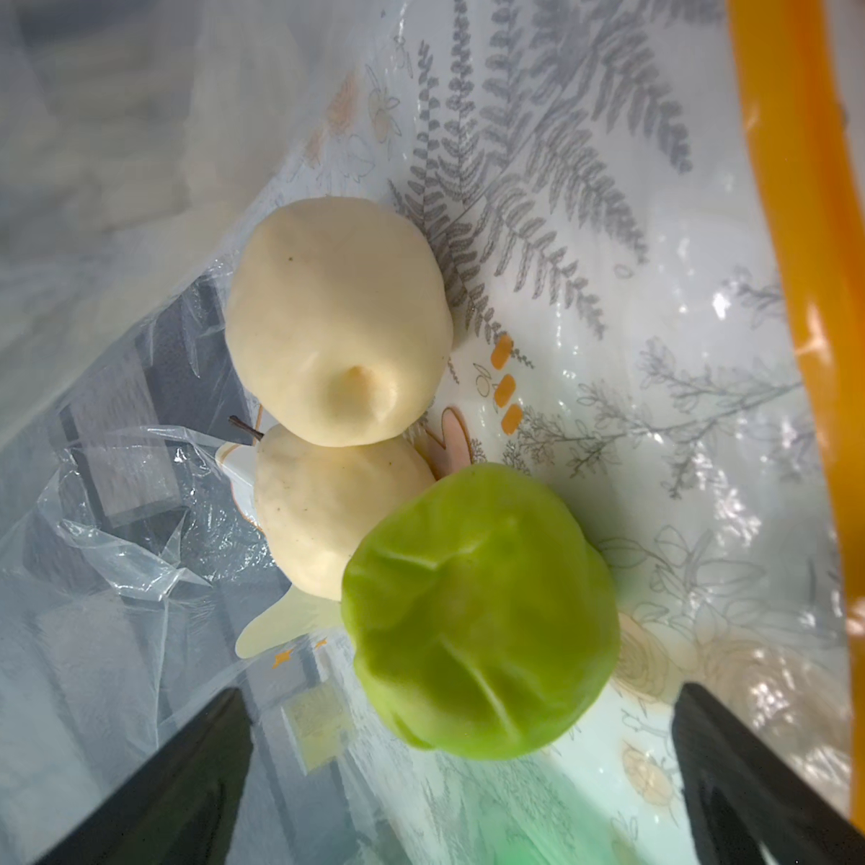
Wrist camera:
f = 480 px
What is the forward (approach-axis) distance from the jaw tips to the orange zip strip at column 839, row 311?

15 mm

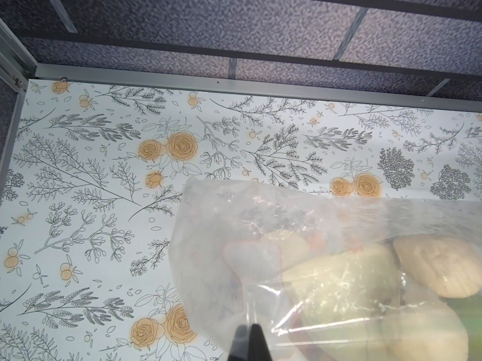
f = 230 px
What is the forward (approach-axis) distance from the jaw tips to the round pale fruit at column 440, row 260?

125 mm

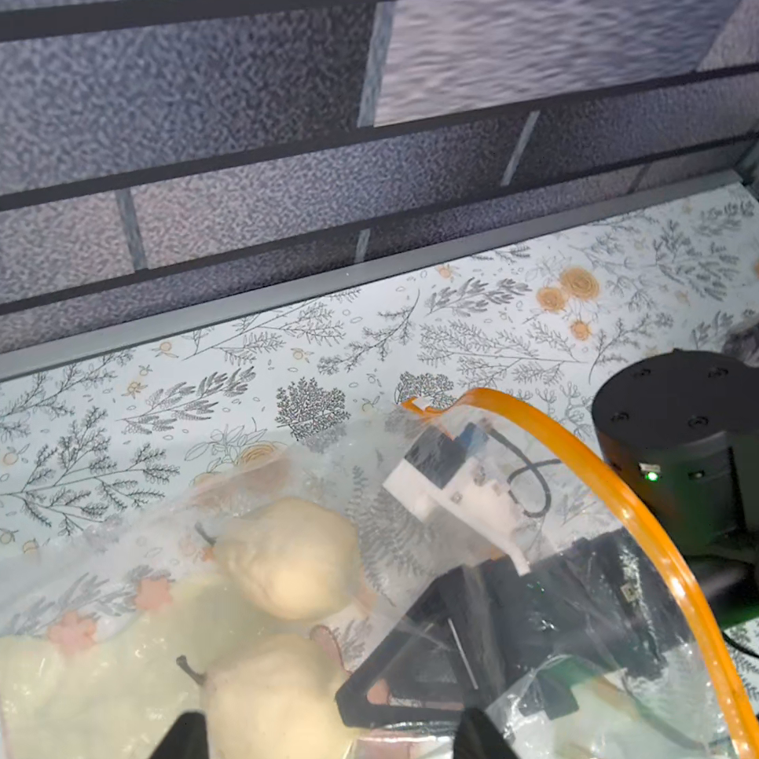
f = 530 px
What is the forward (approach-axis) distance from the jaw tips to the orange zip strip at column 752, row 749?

67 mm

